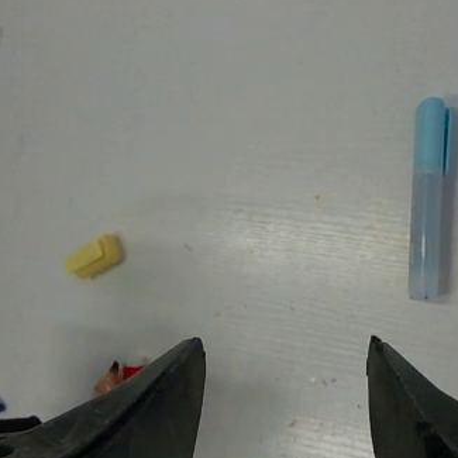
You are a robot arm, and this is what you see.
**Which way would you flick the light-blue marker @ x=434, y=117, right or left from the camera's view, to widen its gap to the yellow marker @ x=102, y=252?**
Right

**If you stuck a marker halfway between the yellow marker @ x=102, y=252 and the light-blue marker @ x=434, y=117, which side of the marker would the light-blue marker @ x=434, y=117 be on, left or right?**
Right

